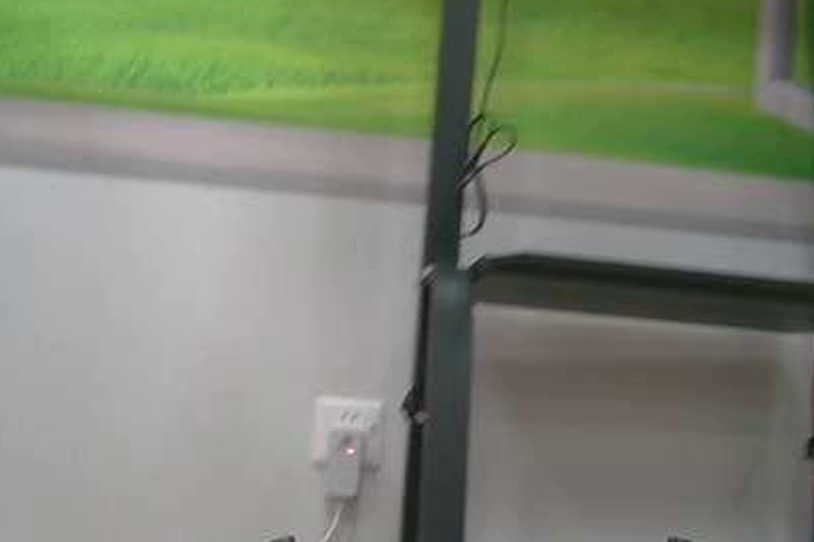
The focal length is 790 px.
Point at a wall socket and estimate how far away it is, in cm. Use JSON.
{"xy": [353, 416], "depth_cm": 98.8}
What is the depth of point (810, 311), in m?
0.823
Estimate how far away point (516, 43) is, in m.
1.020
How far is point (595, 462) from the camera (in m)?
1.028
